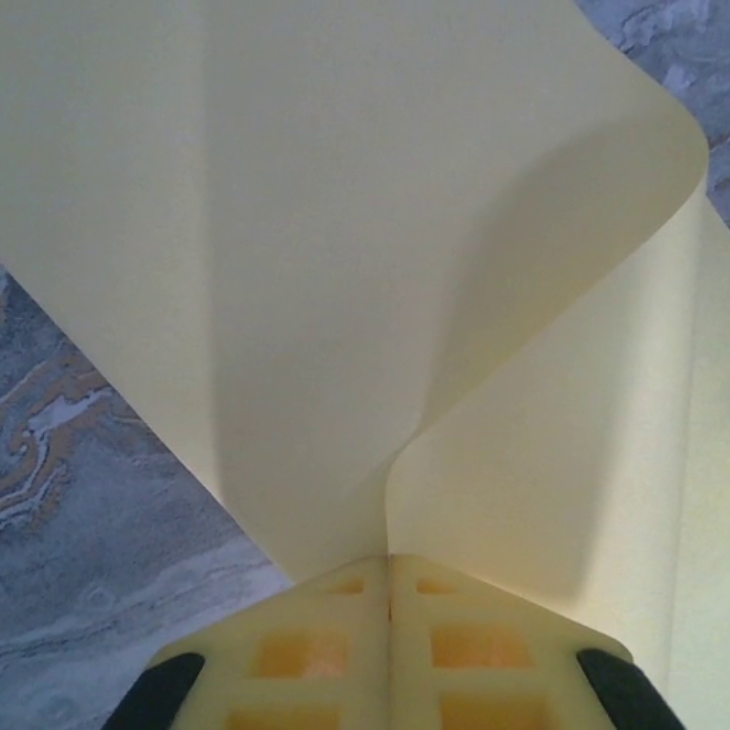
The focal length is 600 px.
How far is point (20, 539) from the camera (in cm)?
8.4
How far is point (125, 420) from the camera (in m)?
0.087
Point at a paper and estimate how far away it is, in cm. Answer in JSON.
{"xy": [374, 250], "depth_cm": 9.3}
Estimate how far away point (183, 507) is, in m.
0.088
